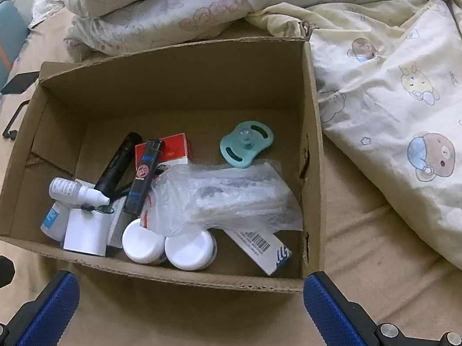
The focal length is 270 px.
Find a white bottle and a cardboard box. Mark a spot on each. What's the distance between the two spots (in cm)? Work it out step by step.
White bottle: at (145, 246), depth ≈ 21.3 cm
Cardboard box: at (195, 90), depth ≈ 25.9 cm
Offset in the image plane ≈ 15.1 cm
Depth offset = 25.9 - 21.3 = 4.6 cm
Straight-line distance = √(offset in the image plane² + depth offset²) = √(15.1² + 4.6²) = 15.8 cm
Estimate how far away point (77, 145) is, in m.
0.309
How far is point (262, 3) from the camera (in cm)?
34.9
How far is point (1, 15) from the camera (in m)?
0.647
